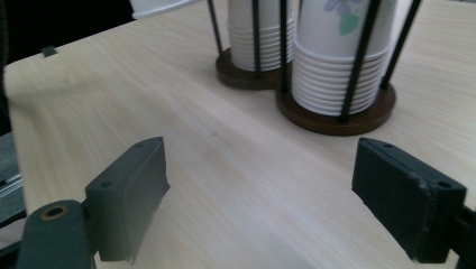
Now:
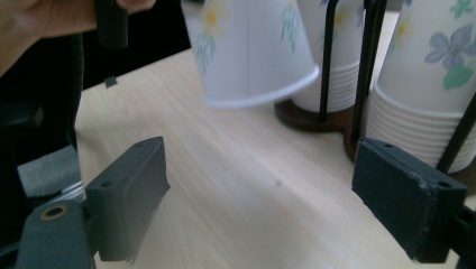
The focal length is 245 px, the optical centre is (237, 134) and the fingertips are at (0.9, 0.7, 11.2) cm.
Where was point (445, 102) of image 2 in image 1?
[342, 47]
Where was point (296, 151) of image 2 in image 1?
[233, 107]
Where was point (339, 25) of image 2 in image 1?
out of view
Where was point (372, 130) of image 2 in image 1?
[295, 81]
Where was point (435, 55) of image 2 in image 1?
[331, 3]
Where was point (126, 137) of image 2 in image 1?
[66, 102]
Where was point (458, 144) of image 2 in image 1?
[354, 84]
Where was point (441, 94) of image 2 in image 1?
[339, 40]
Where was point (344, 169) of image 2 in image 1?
[273, 119]
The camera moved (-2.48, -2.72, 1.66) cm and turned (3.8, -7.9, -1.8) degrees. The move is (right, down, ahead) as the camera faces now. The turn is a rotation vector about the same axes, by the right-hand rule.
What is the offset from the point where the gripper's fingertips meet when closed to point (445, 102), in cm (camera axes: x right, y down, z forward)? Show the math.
Match in image 1: (342, 47)
Lens distortion: small
With the camera's turn undone = (342, 47) rotated by (-3.8, 7.9, 1.8) degrees = (385, 63)
Disparity in x = 385 - 445 = -60 px
Pixels from centre = 385 - 237 = 148 px
Depth = (focal length × move right - pixels from centre × move ahead) / disparity = (245 × (-2.48) - 148 × 1.66) / (-60) = (-607.6 - 245.68) / (-60) = -853.28 / (-60) = 14.2 cm
Right of the camera ≈ 12.2 cm
Down from the camera ≈ -1.9 cm
From the fingertips = (right, down, depth) - fingertips = (12.2, -1.9, 14.2) - (0.9, 0.7, 11.2) = (11.3, -2.6, 3.0) cm
Between the fingers? no
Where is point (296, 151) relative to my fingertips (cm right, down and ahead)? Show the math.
Match in image 1: (233, 107)
Lens distortion: small
With the camera's turn undone = (233, 107) rotated by (-3.8, 7.9, 1.8) degrees = (267, 124)
Disparity in x = 267 - 296 = -29 px
Pixels from centre = 267 - 237 = 30 px
Depth = (focal length × move right - pixels from centre × move ahead) / disparity = (245 × (-2.48) - 30 × 1.66) / (-29) = (-607.6 - 49.8) / (-29) = -657.4 / (-29) = 22.7 cm
Right of the camera = (x - centre x) × depth / focal length = (296 - 237) × 22.7 / 245 = 5.5 cm
Down from the camera = (y - centre y) × depth / focal length = (151 - 134) × 22.7 / 245 = 1.6 cm
From the fingertips = (right, down, depth) - fingertips = (5.5, 1.6, 22.7) - (0.9, 0.7, 11.2) = (4.6, 0.9, 11.5) cm
Between the fingers? no
